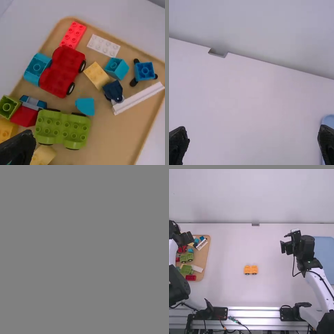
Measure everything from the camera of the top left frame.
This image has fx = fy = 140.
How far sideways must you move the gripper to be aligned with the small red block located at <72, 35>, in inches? 2.4 in left.
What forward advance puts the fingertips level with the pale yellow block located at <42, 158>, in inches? Approx. 3.6 in.
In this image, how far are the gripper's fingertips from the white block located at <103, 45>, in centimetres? Approx. 23.4 cm.
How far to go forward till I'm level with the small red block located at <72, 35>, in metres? Approx. 0.245 m.
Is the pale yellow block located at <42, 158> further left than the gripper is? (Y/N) Y.
